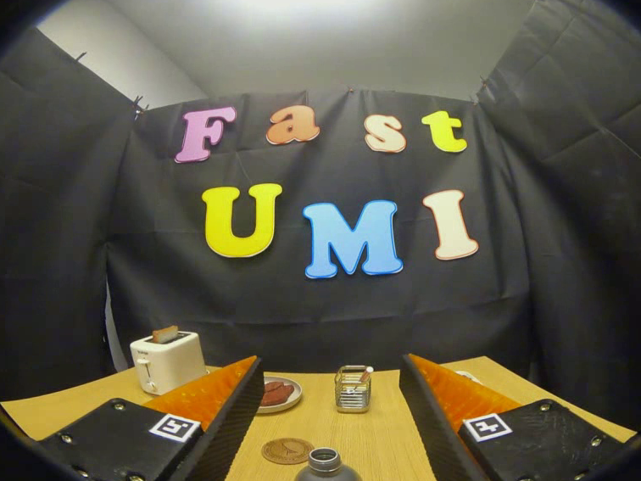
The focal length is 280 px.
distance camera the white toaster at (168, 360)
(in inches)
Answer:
I'd estimate 21.4 in.
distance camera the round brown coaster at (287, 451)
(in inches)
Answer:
I'd estimate 12.4 in.
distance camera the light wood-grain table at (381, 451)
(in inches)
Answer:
I'd estimate 12.2 in.
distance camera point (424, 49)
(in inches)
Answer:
I'd estimate 64.9 in.
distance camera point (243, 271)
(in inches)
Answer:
I'd estimate 37.7 in.
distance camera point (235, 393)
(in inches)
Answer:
I'd estimate 3.8 in.
